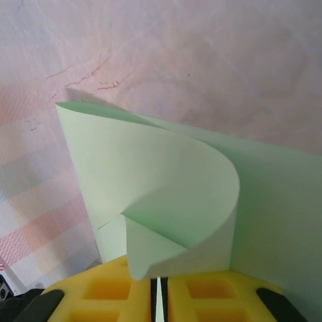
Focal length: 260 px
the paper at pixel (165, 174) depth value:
8 centimetres
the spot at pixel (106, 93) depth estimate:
8 centimetres
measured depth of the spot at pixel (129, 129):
8 centimetres
